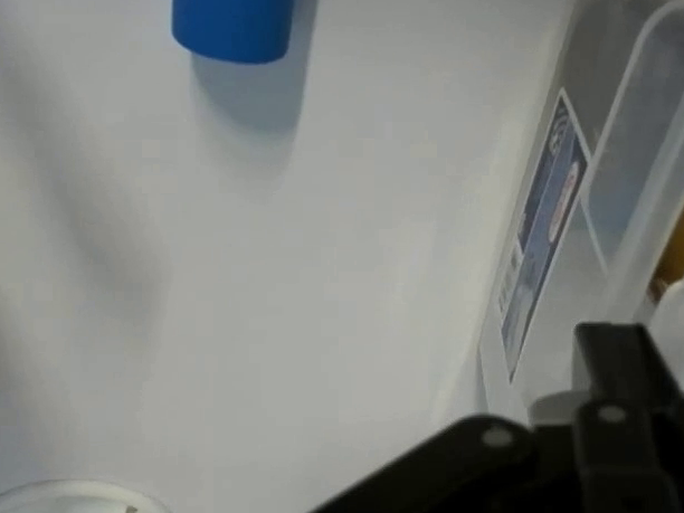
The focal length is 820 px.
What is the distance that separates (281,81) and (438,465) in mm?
166

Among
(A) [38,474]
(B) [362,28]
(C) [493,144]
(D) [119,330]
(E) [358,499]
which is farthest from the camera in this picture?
(A) [38,474]

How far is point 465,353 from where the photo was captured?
0.330 m

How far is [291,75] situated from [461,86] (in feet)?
0.173

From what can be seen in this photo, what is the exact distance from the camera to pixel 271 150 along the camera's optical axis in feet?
0.876

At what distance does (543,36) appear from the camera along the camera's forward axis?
251mm

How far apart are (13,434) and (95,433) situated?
1.12 inches

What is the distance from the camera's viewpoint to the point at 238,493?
366 mm

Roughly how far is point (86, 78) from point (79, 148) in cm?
2.3

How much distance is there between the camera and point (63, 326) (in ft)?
0.991

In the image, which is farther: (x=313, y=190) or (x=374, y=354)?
(x=374, y=354)

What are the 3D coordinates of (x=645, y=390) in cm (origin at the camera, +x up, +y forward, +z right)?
(-2.2, 13.1, 5.0)

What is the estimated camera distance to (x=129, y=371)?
31.7cm

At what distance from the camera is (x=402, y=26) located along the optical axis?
24.6cm

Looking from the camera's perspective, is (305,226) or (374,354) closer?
(305,226)

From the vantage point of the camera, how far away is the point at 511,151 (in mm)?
274

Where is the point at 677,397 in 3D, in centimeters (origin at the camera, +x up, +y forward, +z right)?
(-2.3, 12.8, 5.5)
